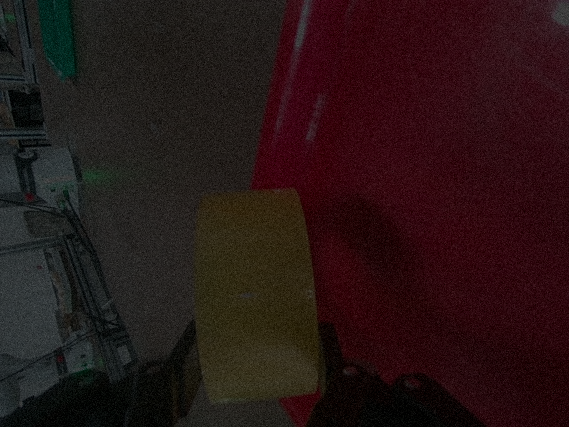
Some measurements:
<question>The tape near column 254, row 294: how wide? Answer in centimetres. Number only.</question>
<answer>4.6</answer>
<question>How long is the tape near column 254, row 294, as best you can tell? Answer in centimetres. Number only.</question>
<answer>8.9</answer>
